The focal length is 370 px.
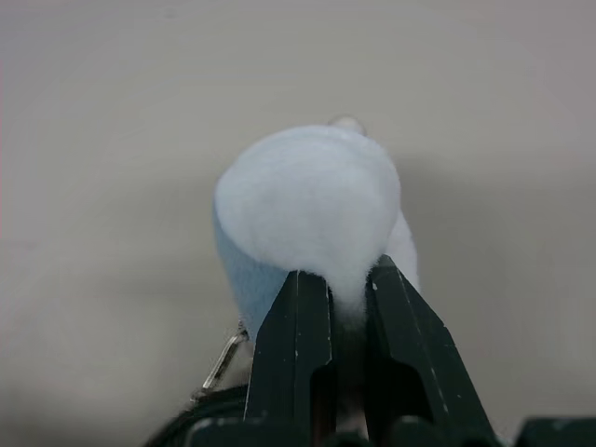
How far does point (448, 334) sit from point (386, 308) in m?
0.012

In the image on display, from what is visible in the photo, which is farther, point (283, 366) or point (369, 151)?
point (369, 151)

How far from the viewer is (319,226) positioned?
0.078m

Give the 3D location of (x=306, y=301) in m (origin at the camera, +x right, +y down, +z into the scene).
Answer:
(0.003, 0.015, 0.069)

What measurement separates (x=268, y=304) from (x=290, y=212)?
22 millimetres

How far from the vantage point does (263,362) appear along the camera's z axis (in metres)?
0.061

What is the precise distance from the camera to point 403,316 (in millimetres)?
66

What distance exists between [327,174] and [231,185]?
2.5 cm

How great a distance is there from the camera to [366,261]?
0.076 m

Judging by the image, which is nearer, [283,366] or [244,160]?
[283,366]

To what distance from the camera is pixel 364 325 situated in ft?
0.240

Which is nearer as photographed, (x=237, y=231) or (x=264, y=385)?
(x=264, y=385)

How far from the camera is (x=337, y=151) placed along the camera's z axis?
0.282ft

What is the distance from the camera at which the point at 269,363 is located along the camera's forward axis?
0.061m

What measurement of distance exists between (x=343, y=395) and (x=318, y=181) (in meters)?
0.045

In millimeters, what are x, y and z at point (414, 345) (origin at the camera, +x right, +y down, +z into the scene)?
(21, 21, 63)

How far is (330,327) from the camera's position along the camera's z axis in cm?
6.5

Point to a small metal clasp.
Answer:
(219, 363)
